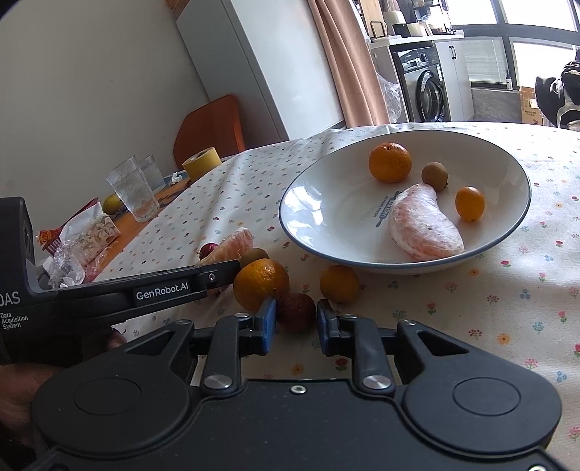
**The spot at pixel (393, 97) is less than 2 m from camera, true?**
Yes

**nearer the camera? the spot at pixel (309, 457) or the spot at pixel (386, 241)**
It's the spot at pixel (309, 457).

**Is the spot at pixel (290, 226) nearer than 0.08 m to the camera or not?**
No

**Checking: how far is the spot at pixel (214, 283) from my camera right now? [meters] No need to be exact.**
It's about 0.16 m away.

**What is the Euclidean distance between the spot at pixel (393, 97) and the spot at pixel (92, 280)? [meters] No need to be exact.**
They're about 1.46 m apart.

**Measure the spot at pixel (290, 226) to the spot at pixel (309, 457), straight line. [meters] No need to be exact.**
They're about 0.16 m apart.

**The spot at pixel (191, 125) is how far from the camera? [meters] No need to be exact.**
The depth is 1.15 m.

